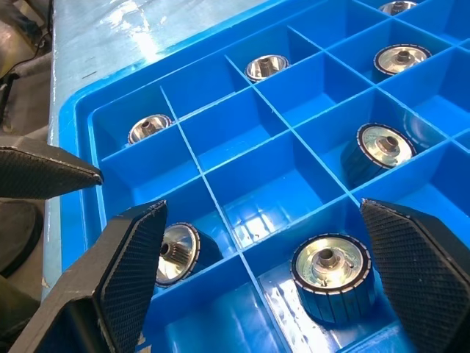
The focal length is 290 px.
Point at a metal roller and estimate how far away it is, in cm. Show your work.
Pixel: (332, 271)
Edge pixels: (321, 235), (349, 322)
Apparent span = sqrt((349 - 321)^2 + (322 - 235)^2) = 91 px
Actual span: about 3.6 cm
Distance = focal length * actual span / apparent span = 290 * 3.6 / 91 = 11.5 cm
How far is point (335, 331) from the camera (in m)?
0.126
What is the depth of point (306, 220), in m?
0.126
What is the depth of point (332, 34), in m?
0.234
